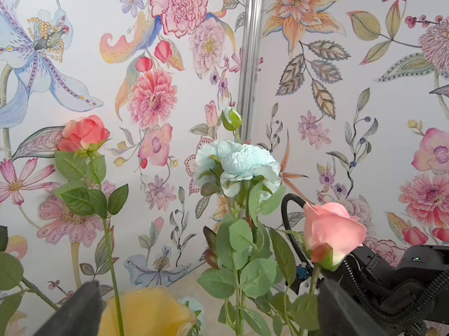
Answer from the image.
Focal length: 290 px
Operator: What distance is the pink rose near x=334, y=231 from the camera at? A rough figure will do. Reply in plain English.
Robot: Maybe 265 mm.
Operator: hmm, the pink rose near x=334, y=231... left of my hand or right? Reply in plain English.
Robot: Right.
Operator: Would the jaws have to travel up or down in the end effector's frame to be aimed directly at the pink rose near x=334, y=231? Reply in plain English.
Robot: It's down in the gripper's frame.
